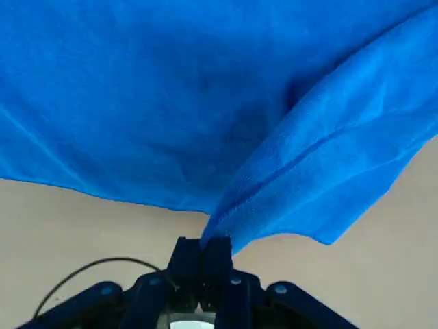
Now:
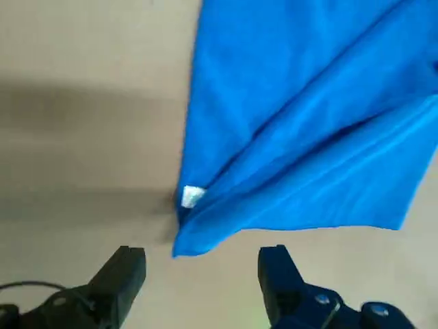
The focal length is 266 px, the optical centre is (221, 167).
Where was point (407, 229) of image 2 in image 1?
[292, 239]
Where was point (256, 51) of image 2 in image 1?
out of view
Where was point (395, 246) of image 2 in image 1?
[277, 254]
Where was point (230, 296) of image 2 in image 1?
[59, 248]
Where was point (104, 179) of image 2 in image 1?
out of view
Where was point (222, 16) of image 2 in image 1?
out of view
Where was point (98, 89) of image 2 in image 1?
out of view
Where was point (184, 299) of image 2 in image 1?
[6, 237]
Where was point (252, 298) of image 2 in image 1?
[87, 257]
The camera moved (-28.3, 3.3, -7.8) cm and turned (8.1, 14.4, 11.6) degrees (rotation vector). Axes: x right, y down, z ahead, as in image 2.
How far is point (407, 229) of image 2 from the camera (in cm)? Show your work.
In image 1: (292, 239)
Lens distortion: small
Corrected for the turn = (292, 239) rotated by (-8.1, -14.4, -11.6) degrees = (242, 268)
Disparity in x = 242 - 407 = -165 px
Pixels from centre = 242 - 221 = 21 px
Depth = (focal length × move right - pixels from centre × move ahead) / disparity = (266 × (-28.3) - 21 × (-7.8)) / (-165) = (-7527.8 - (-163.8)) / (-165) = -7364 / (-165) = 44.6 cm
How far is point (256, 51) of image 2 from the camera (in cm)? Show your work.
In image 1: out of view, so can't triangulate
Depth by eye ≈ 23.1 cm
